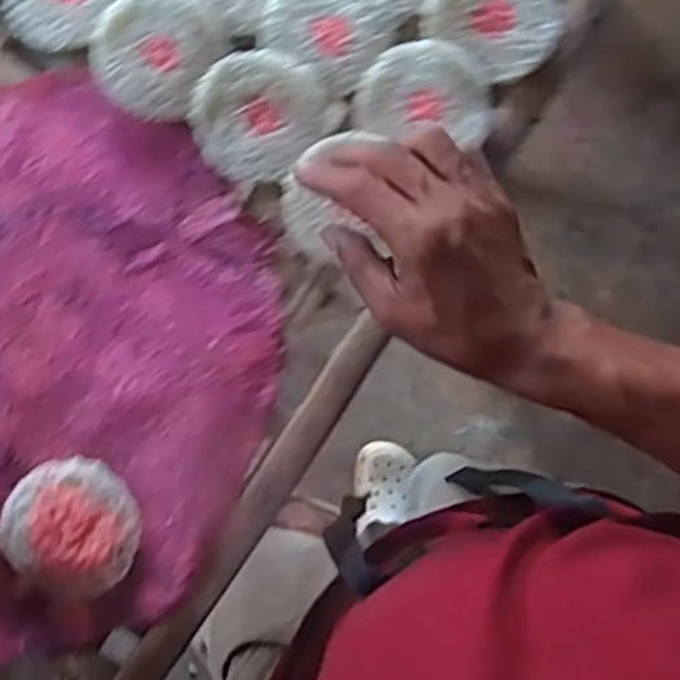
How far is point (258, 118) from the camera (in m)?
0.518
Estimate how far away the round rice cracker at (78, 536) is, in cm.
51.3
